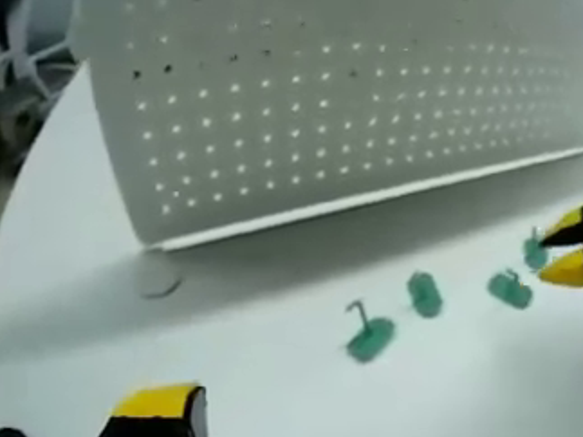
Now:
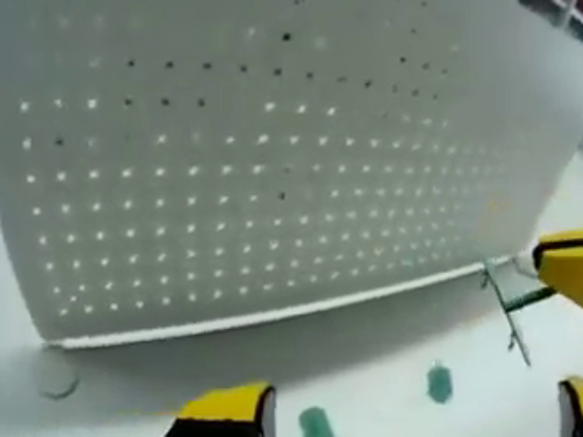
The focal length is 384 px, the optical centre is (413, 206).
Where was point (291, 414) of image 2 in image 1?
[397, 282]
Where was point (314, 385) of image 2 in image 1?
[412, 258]
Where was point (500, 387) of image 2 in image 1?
hidden
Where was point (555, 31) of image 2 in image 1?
out of view
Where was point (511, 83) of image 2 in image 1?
out of view
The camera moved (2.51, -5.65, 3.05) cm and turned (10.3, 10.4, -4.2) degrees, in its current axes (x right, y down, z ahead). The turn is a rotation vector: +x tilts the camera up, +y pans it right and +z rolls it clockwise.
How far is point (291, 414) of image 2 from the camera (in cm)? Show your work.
Match in image 1: (397, 282)
Lens distortion: too large to triangulate
Estimated depth ≈ 29.3 cm
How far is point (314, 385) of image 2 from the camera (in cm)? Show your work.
Match in image 1: (412, 258)
Lens distortion: too large to triangulate
Estimated depth ≈ 32.9 cm
